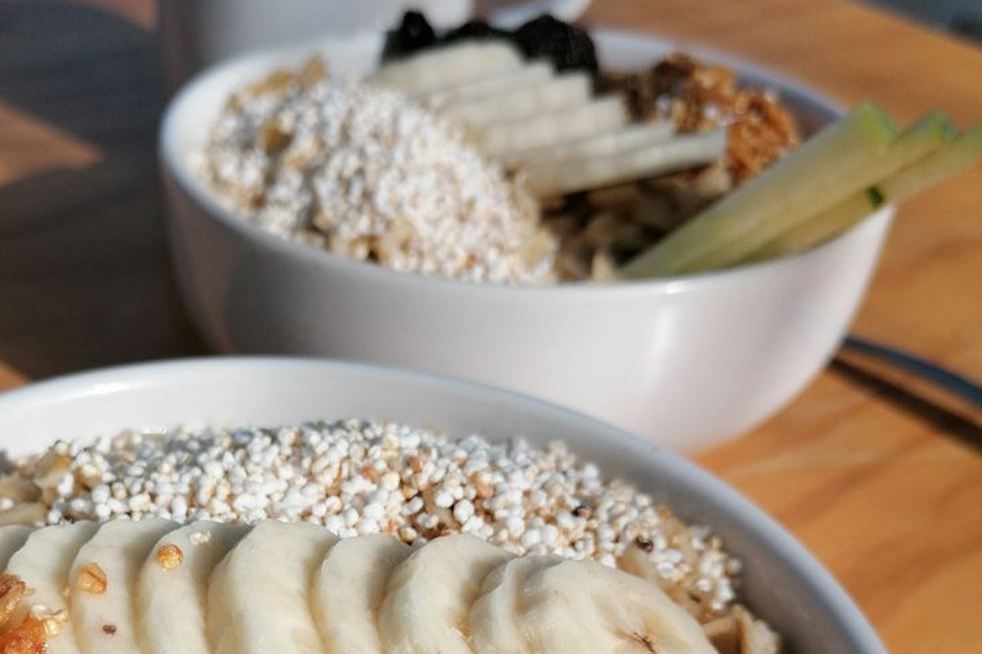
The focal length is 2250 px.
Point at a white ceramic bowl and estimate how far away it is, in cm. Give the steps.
Location: (505, 328)
Endpoints: (169, 230), (836, 344)
Apparent size = √((836 − 169)² + (344 − 230)²) = 677 px
True size ≈ 11.9 cm
Depth = focal length × true size / apparent size = 2250 × 11.9 / 677 = 39.5 cm
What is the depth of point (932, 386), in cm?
45.7
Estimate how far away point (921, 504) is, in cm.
42.5
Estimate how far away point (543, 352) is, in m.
0.390
